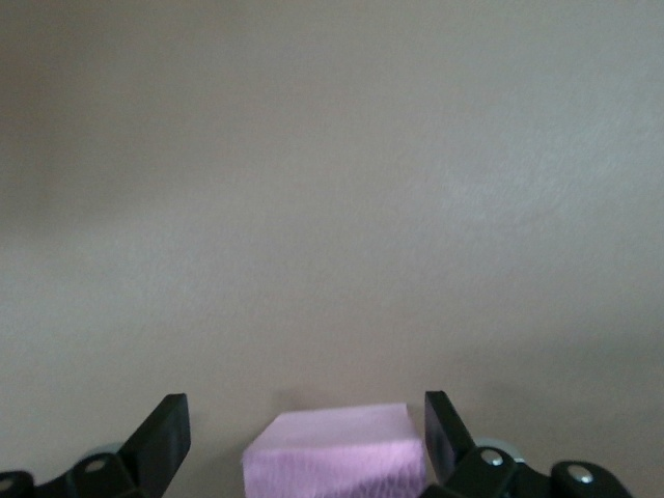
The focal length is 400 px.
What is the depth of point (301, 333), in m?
0.202
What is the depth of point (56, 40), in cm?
24.5
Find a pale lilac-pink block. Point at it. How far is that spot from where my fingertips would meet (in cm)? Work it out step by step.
Where the fingertips would meet: pixel (308, 396), depth ≈ 16.4 cm
Pale lilac-pink block: pixel (358, 451), depth ≈ 12.9 cm
Ahead = object depth - fingertip depth = 12.9 - 16.4 = -3.5 cm
Right of the fingertips ≈ 1.9 cm
Down from the fingertips ≈ 0.5 cm
Total distance = √(ahead² + right² + down²) = √((-3.5)² + 1.9² + 0.5²) = 4.0 cm
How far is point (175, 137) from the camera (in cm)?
22.6
